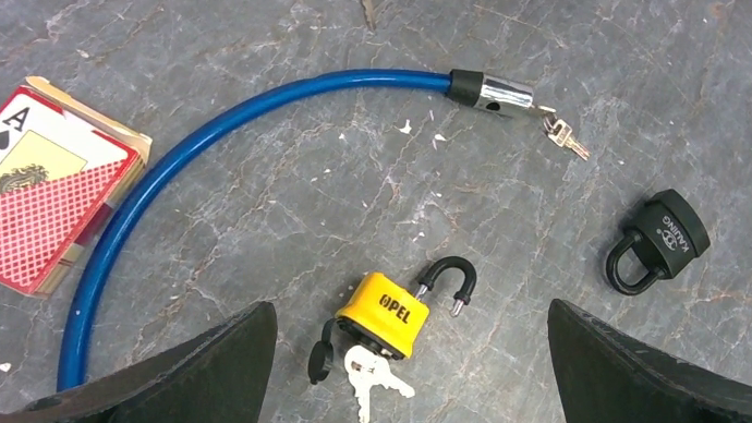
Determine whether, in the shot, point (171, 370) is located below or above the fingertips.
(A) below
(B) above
(A)
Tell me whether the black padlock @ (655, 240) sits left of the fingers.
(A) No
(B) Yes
(A)
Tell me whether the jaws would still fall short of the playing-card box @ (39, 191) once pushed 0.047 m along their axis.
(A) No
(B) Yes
(B)
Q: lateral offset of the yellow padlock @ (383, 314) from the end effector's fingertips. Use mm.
left by 17 mm
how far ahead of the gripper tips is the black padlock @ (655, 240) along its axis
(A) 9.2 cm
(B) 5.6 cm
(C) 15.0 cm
(C)
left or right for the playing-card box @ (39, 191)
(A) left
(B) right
(A)
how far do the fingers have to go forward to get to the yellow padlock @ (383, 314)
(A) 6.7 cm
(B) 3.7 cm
(A)
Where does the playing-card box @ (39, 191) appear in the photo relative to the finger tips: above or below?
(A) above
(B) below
(A)
